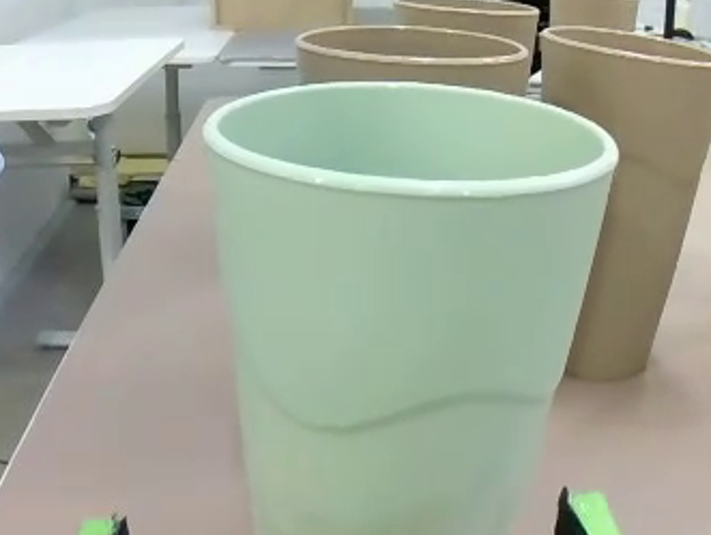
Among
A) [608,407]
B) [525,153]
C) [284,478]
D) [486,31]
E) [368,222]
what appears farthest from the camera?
[486,31]

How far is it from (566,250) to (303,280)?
52 mm

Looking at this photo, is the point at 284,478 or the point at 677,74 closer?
the point at 284,478

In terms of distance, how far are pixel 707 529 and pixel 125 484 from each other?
0.760 feet

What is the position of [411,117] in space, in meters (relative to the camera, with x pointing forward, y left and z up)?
(0.210, -0.016, 0.041)

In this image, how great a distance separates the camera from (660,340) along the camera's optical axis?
41.7cm

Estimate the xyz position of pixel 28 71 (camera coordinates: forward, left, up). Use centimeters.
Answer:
(115.2, 51.9, 32.1)

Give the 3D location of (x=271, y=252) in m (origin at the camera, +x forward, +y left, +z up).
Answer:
(0.148, 0.016, 0.003)

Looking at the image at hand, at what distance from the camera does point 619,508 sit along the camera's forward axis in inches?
11.38

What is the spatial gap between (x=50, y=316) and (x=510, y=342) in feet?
7.785

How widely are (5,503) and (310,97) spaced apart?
0.639 feet

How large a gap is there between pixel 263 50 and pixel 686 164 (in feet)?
5.203

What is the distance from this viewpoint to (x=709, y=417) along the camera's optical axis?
1.134 ft

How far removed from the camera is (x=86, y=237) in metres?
2.884

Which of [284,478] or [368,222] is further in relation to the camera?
[284,478]

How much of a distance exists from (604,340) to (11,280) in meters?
2.425

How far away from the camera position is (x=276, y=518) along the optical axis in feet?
0.600

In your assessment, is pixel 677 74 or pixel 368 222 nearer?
pixel 368 222

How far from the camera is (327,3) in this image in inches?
80.95

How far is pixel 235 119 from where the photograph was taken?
7.02 inches

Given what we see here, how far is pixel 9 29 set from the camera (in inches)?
92.78

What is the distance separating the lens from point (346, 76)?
0.922 feet

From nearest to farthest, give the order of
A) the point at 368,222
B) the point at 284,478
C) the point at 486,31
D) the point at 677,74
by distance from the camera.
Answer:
the point at 368,222 → the point at 284,478 → the point at 677,74 → the point at 486,31
